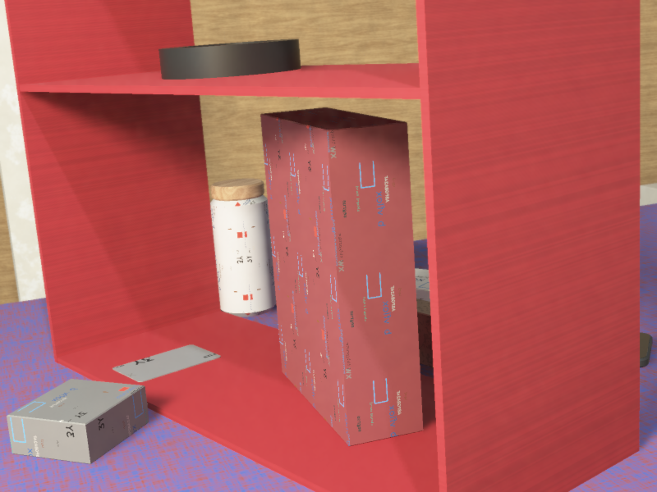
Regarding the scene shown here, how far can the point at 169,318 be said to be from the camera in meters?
1.02

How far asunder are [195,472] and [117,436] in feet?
0.29

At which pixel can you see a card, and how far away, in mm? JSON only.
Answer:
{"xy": [166, 362], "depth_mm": 901}

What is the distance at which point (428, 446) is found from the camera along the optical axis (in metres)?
0.69

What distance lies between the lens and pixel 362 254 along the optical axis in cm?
67.2

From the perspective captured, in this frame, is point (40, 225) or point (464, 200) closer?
point (464, 200)

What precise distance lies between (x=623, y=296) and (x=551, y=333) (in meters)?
0.08

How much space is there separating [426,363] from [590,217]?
0.981 feet

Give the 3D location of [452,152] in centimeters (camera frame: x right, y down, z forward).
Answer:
(6.5, -4.9, 51.3)

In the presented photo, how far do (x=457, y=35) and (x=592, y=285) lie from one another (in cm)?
19.8

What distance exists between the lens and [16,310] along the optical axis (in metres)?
1.14

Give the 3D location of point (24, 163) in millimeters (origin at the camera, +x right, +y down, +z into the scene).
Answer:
(-670, -182, 2150)

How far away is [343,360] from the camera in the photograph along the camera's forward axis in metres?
0.68

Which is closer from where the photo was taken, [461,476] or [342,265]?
[461,476]

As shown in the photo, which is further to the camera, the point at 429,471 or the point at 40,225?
the point at 40,225

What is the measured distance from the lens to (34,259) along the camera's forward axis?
219.7 centimetres

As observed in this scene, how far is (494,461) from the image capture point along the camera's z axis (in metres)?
0.57

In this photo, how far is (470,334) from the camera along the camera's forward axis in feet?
1.78
